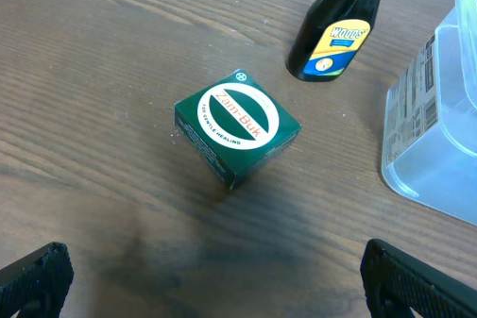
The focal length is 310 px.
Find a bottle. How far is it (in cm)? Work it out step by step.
Pixel: (337, 25)
Edge pixels: (310, 6), (363, 42)
Apparent size = √((363 − 310)² + (42 − 6)²) = 64 px
Actual size ≈ 5.0 cm
Depth = focal length × actual size ÷ apparent size = 310 × 5.0 ÷ 64 = 24.2 cm
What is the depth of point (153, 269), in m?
0.177
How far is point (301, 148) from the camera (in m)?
0.233
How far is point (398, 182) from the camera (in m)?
0.215
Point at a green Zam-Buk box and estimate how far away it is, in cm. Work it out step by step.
Pixel: (237, 125)
Edge pixels: (207, 87), (266, 159)
Apparent size = √((266 − 207)² + (159 − 87)²) = 93 px
Actual size ≈ 6.6 cm
Depth = focal length × actual size ÷ apparent size = 310 × 6.6 ÷ 93 = 22.0 cm
